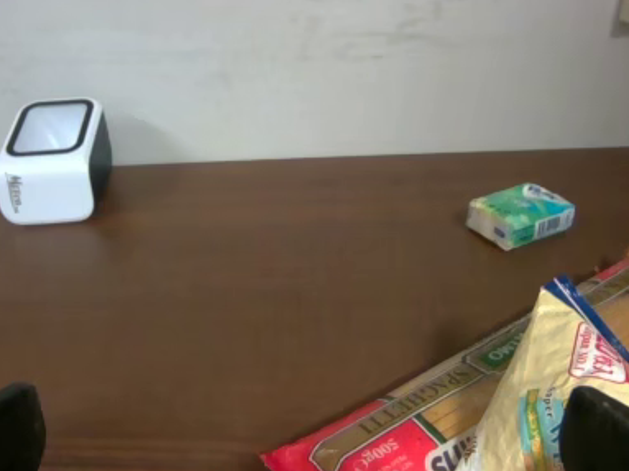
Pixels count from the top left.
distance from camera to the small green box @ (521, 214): 0.451 m.
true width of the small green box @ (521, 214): 0.085 m.
